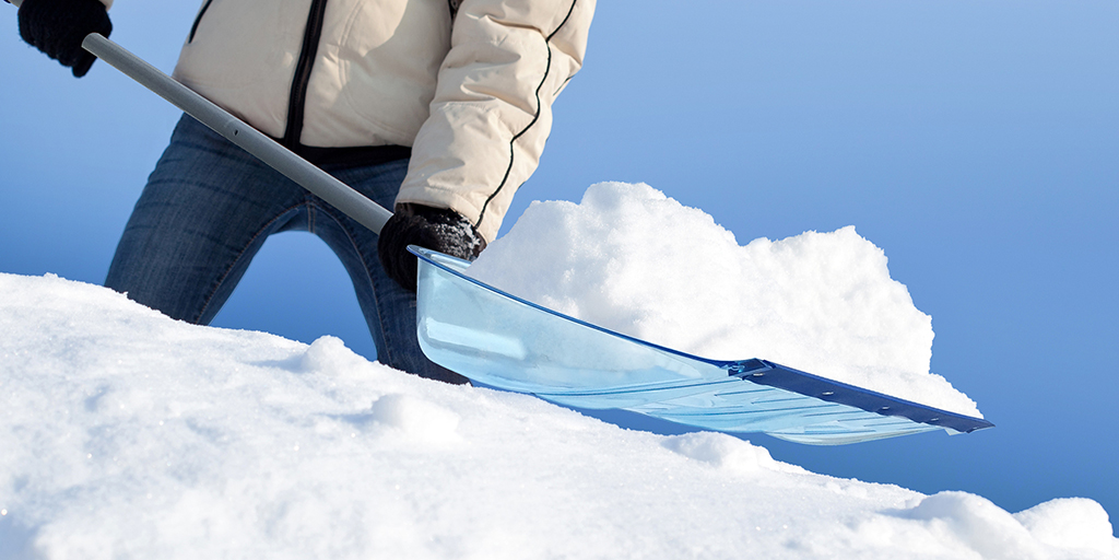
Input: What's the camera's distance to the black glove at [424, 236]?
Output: 84.8 centimetres
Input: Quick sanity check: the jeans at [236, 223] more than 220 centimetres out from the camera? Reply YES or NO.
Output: NO
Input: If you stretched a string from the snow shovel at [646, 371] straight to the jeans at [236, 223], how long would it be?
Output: 59.4 centimetres
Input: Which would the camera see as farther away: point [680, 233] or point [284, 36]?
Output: Point [284, 36]
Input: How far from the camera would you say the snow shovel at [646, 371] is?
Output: 62.2 centimetres
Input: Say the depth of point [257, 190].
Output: 99.7 centimetres
